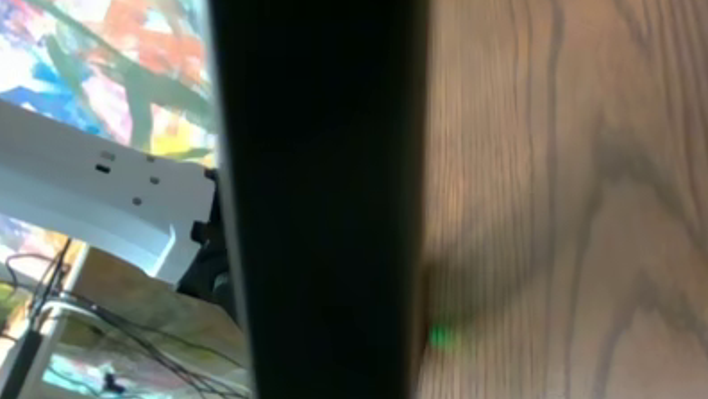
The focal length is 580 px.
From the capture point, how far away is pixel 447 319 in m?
0.40

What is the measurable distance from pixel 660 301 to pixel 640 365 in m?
0.03

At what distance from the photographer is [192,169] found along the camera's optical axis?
0.36 m

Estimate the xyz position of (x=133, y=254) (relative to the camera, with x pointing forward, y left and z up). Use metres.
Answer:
(0.331, 0.130, -0.033)

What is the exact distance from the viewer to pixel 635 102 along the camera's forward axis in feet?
1.22

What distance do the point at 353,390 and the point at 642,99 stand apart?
36.9 cm

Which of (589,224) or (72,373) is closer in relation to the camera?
(589,224)

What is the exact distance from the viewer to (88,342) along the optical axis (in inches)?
72.68

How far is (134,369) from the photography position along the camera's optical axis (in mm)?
2070

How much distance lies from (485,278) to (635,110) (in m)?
0.14

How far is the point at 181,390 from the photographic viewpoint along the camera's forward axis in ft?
7.25

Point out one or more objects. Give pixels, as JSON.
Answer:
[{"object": "dark bar", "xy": [320, 174]}]

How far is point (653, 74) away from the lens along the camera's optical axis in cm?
37.5

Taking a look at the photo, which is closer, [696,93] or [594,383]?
[594,383]

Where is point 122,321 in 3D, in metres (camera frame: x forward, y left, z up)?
(1.564, 0.650, -0.341)

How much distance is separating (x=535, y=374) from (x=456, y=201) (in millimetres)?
162

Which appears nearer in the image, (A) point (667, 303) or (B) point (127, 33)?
(A) point (667, 303)

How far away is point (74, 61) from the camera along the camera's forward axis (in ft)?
3.38
